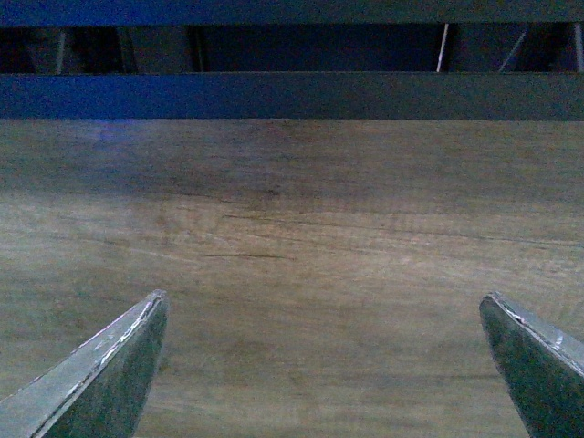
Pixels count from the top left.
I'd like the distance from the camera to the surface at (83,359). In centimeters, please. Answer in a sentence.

Relative to the camera, the surface at (83,359) sits at a depth of 7.1 cm.

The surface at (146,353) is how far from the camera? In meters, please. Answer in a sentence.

The surface at (146,353) is at a depth of 0.087 m.

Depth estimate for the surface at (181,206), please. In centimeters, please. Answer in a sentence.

The surface at (181,206) lies at roughly 28.3 cm from the camera.

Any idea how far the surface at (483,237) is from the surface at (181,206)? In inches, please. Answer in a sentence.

In the real scene, the surface at (483,237) and the surface at (181,206) are separated by 9.1 in, point to point.

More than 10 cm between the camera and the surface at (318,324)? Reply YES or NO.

YES

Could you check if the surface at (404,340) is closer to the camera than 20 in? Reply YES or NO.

YES

